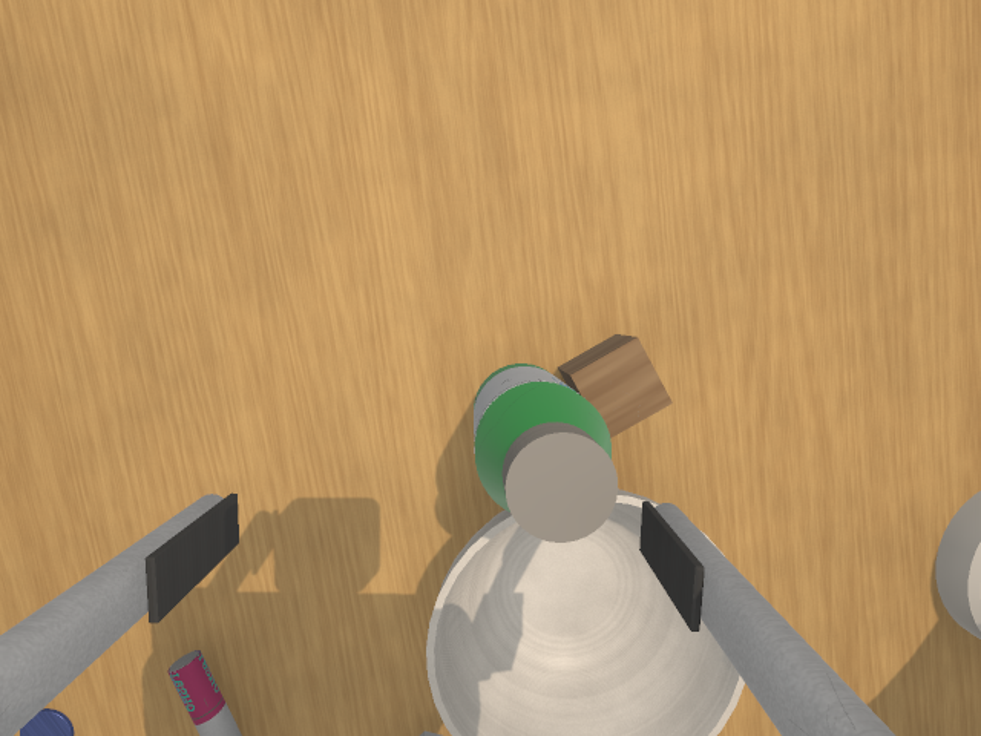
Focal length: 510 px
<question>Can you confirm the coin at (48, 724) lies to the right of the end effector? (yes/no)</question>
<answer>No.</answer>
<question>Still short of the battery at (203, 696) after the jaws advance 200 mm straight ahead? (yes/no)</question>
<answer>No.</answer>
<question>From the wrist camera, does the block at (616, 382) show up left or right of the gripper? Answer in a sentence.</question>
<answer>The lateral correction needed for the block at (616, 382) is to the right.</answer>
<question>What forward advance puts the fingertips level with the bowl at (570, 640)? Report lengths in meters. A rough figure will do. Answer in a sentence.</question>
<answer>Along the tool axis, the bowl at (570, 640) sits beyond the tool tip by 0.10 m.</answer>
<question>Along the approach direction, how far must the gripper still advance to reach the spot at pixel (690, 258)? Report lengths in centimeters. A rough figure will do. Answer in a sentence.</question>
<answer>The forward distance from the fingertips along the approach axis to the spot at pixel (690, 258) is 11 cm.</answer>
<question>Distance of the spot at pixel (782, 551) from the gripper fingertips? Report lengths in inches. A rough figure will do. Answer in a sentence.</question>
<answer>From the fingertips, the distance to the spot at pixel (782, 551) comes to 8 in.</answer>
